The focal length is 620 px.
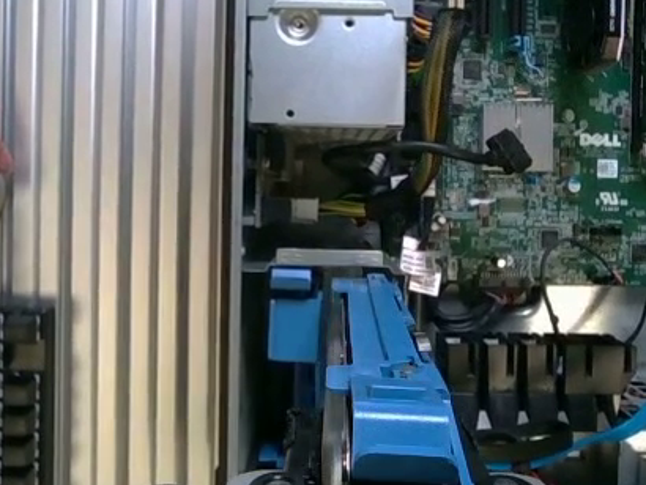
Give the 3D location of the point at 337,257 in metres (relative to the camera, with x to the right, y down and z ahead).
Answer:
(0.006, 0.006, 0.260)

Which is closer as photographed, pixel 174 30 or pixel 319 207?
pixel 319 207

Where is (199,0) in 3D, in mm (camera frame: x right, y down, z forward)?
(-83, -163, 407)

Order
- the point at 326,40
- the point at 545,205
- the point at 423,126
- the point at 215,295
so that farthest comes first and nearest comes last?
the point at 215,295
the point at 545,205
the point at 423,126
the point at 326,40

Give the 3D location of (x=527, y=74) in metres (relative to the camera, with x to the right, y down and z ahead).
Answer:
(0.130, -0.107, 0.388)

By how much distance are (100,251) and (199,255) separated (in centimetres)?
6.8

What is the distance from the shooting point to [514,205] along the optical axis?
39.4cm

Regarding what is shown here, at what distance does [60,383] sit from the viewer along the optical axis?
16.89 inches

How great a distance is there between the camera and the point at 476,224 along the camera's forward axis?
1.300 ft

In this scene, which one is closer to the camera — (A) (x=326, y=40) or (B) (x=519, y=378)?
(A) (x=326, y=40)

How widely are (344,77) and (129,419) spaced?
0.30 metres

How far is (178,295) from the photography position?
424 millimetres

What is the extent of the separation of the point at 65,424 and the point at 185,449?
8.4cm

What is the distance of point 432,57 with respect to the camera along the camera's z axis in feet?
1.00

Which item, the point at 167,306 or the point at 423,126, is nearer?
the point at 423,126

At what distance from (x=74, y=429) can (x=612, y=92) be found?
421 millimetres

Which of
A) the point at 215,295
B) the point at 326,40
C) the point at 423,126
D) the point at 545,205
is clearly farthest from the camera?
the point at 215,295

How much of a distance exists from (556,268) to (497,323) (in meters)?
0.05

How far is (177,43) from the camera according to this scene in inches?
16.14

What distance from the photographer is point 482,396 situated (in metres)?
0.33

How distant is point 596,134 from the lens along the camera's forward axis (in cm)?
39.0

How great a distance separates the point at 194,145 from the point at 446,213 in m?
0.17

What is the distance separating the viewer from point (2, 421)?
0.40 meters
